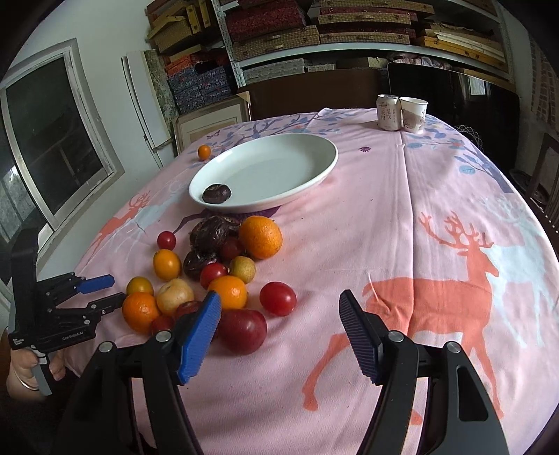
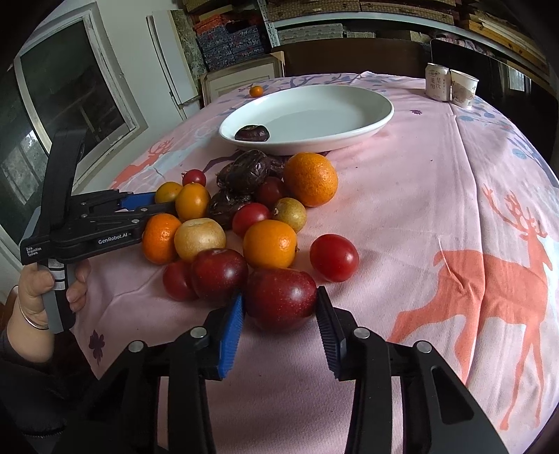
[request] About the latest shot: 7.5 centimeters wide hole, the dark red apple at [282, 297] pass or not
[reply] Yep.
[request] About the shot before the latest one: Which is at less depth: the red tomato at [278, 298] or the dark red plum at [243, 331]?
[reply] Looks like the dark red plum.
